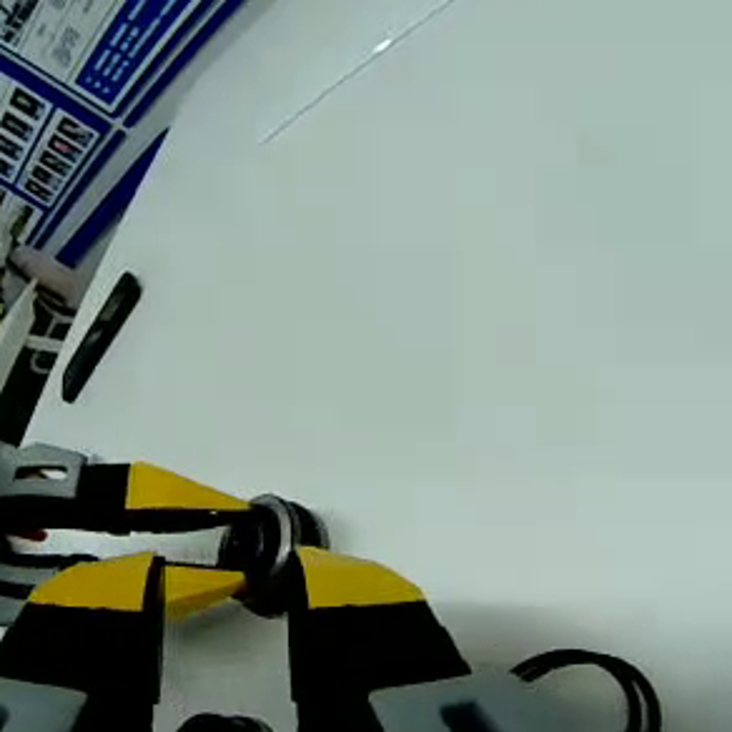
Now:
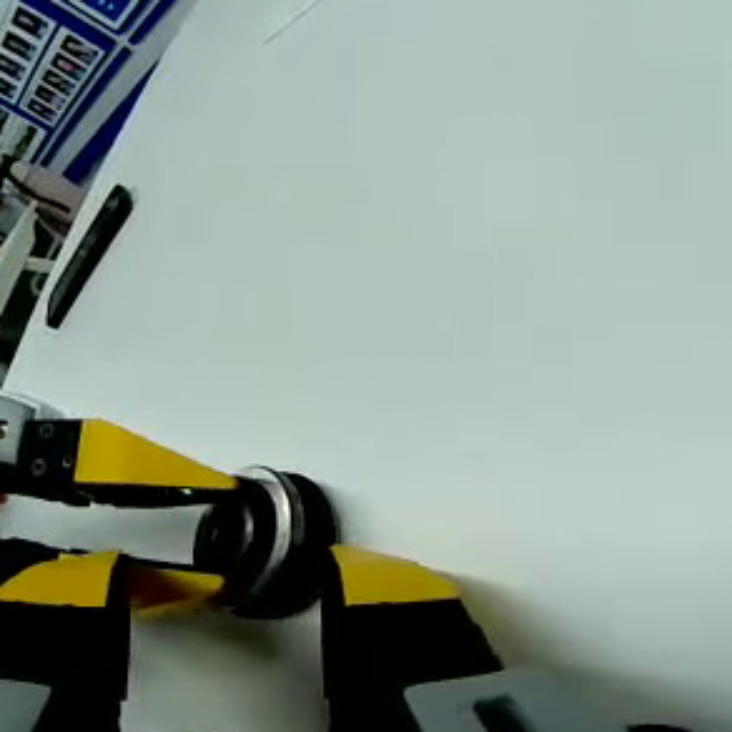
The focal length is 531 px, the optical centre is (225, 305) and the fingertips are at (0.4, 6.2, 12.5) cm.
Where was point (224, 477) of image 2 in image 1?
[241, 503]
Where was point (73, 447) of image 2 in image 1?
[124, 483]
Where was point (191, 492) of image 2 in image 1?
[217, 513]
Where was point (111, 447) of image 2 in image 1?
[154, 482]
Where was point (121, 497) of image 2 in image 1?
[159, 523]
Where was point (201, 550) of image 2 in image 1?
[225, 554]
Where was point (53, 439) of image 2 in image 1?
[106, 479]
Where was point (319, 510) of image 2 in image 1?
[310, 526]
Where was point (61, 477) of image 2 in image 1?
[114, 506]
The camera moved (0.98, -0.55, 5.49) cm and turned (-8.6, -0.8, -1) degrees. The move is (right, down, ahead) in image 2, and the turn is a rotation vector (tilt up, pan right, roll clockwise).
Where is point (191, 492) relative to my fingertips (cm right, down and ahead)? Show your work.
In image 1: (217, 513)
Lens distortion: small
Corrected for the turn = (217, 513) rotated by (8.6, 0.8, 1) degrees = (222, 425)
Shift in y = 425 - 492 = -67 px
Pixels from centre = 425 - 305 = 120 px
Depth = (focal length × move down - pixels from centre × move ahead) / shift = (531 × (-0.55) - 120 × 5.49) / (-67) = (-292.05 - 658.8) / (-67) = -950.85 / (-67) = 14.2 cm
Right of the camera ≈ -1.0 cm
Down from the camera ≈ 5.2 cm
From the fingertips = (right, down, depth) - fingertips = (-1.0, 5.2, 14.2) - (0.4, 6.2, 12.5) = (-1.4, -1.0, 1.7) cm
Is that point where the fingertips would close? no
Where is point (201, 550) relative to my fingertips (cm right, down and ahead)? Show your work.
In image 1: (225, 554)
Lens distortion: large, but it has little effect on this depth
Corrected for the turn = (225, 554) rotated by (8.6, 0.8, 1) degrees = (229, 463)
Shift in y = 463 - 550 = -87 px
Pixels from centre = 463 - 305 = 158 px
Depth = (focal length × move down - pixels from centre × move ahead) / shift = (531 × (-0.55) - 158 × 5.49) / (-87) = (-292.05 - 867.42) / (-87) = -1159.47 / (-87) = 13.3 cm
Right of the camera ≈ -0.7 cm
Down from the camera ≈ 6.6 cm
From the fingertips = (right, down, depth) - fingertips = (-0.7, 6.6, 13.3) - (0.4, 6.2, 12.5) = (-1.1, 0.4, 0.8) cm
Is that point where the fingertips would close? maybe
